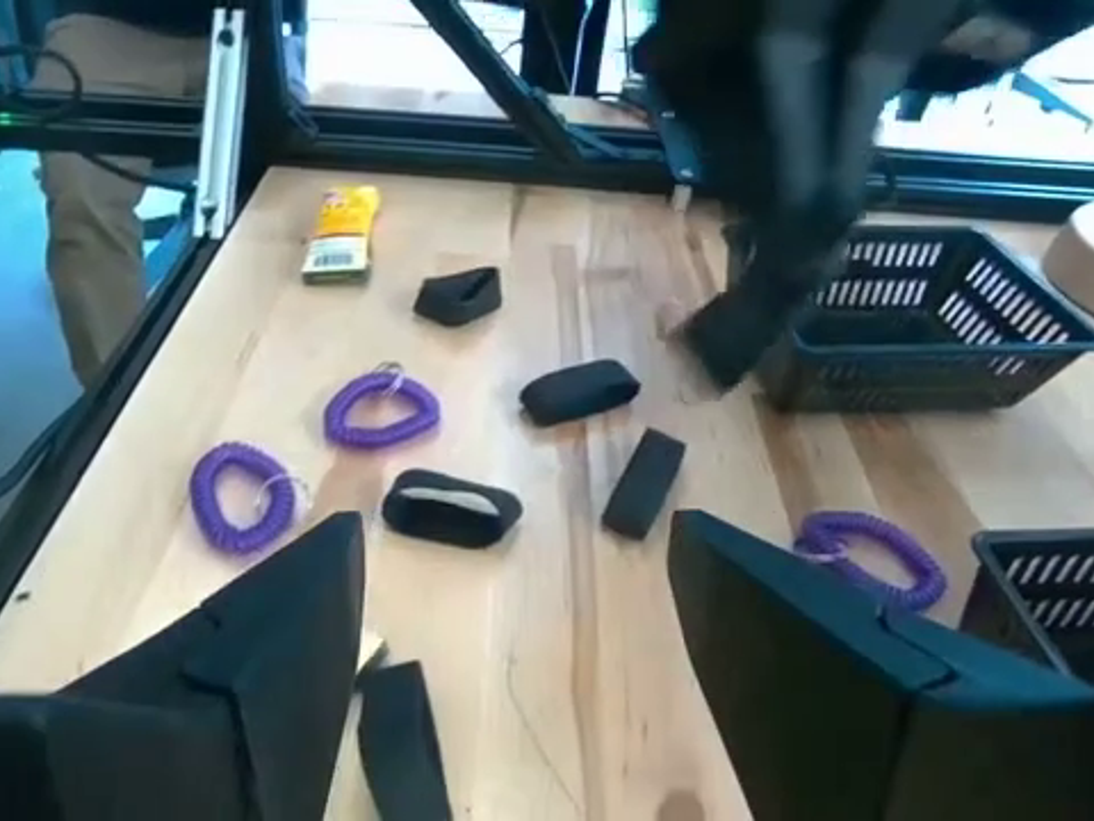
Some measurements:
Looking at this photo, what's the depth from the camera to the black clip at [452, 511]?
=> 30.7 cm
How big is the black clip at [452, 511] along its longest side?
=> 5.3 cm
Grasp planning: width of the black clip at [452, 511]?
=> 2.7 cm
